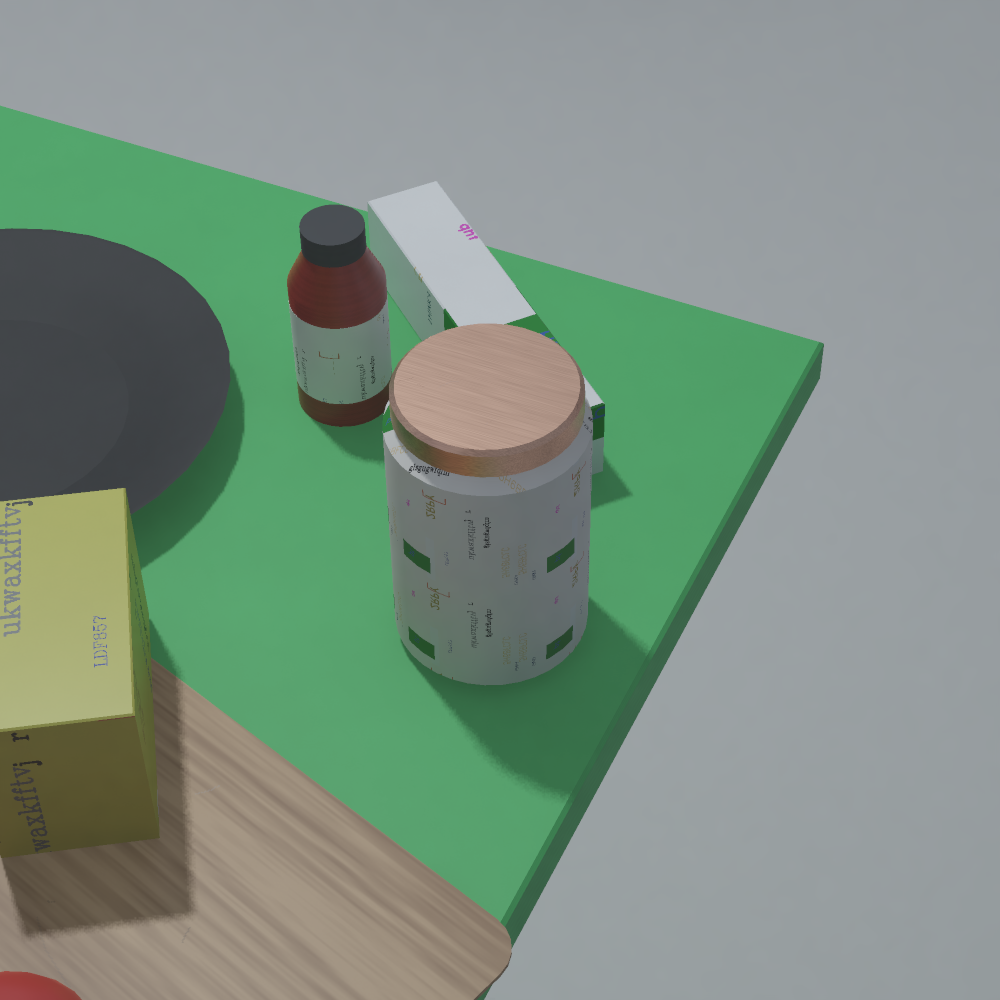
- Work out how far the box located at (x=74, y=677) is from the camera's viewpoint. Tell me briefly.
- Around 85.2 centimeters.
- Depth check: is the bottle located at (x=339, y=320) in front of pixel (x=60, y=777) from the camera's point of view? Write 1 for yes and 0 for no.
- 0
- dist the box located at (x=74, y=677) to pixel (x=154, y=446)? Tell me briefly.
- Around 20.9 centimeters.
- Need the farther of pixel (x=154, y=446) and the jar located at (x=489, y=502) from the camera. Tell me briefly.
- Pixel (x=154, y=446) lies farther out.
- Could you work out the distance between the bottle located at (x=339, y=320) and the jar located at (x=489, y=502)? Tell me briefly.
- About 18.8 centimeters apart.
